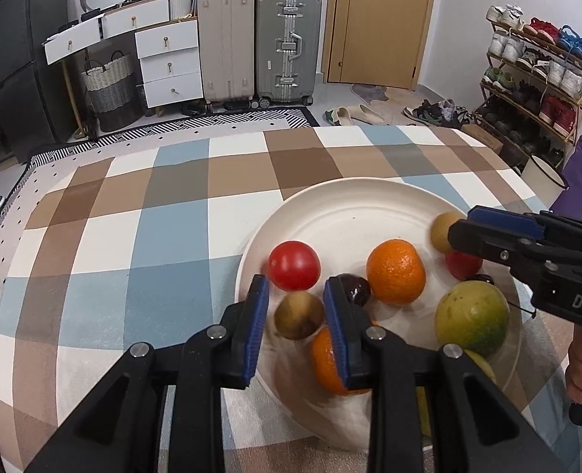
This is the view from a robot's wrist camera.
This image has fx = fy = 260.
**What distance separates pixel (493, 190) from the camera, in centimeters? Reply in plain English.**
28.9 centimeters, roughly.

**Depth reading at the dark cherry @ (355, 287), in centimeters? Reply in plain English.**
It's roughly 16.4 centimeters from the lens.

**how about pixel (399, 55), is it farther than 500 centimeters from the camera**
No

**Quick one: depth of the white plate @ (345, 205), in centimeters? Reply in plain English.**
The camera is 23.1 centimeters from the white plate @ (345, 205).

**Distance from camera to the large green-yellow citrus @ (473, 317): does it exceed 20 centimeters?**
No

**Give me the direct distance from the large green-yellow citrus @ (473, 317) to the red tomato @ (294, 264). Answer in centimeters. Reply in plain English.**
Best guess: 12.2 centimeters.

**Guess how far the red tomato @ (294, 264) is from the lens. Answer in centimeters. Reply in plain English.**
Close to 16.9 centimeters.

**From where this photo was taken, how far away is pixel (367, 56), in centimeters? Reply in plain English.**
208.0 centimeters, roughly.

